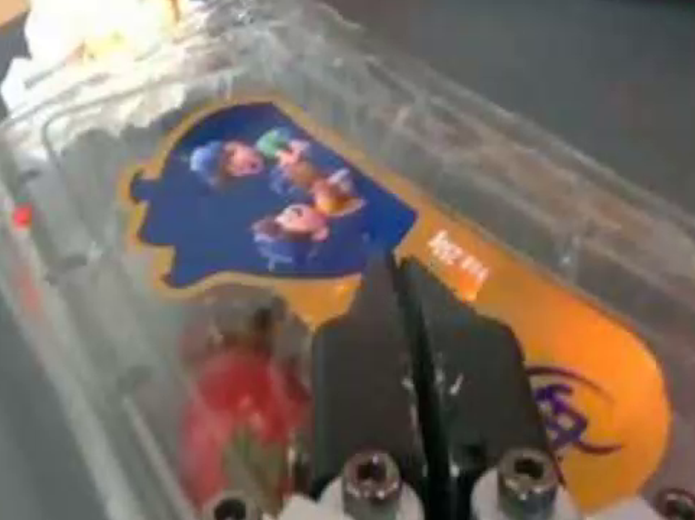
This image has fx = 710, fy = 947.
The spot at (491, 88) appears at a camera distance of 0.25m.
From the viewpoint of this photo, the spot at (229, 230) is 0.16m away.
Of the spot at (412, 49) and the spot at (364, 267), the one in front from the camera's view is the spot at (364, 267).
